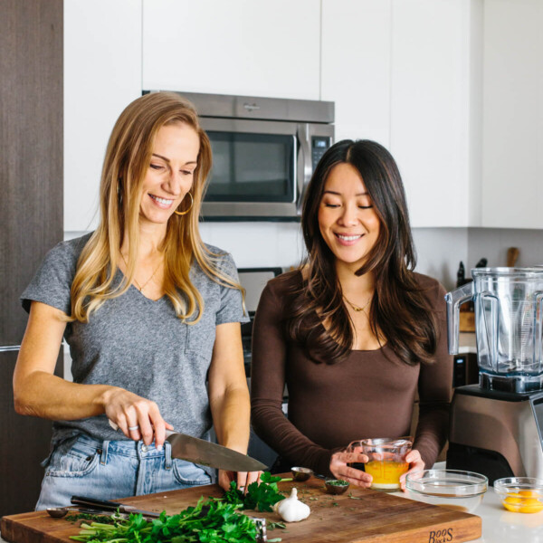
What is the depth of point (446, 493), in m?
1.472
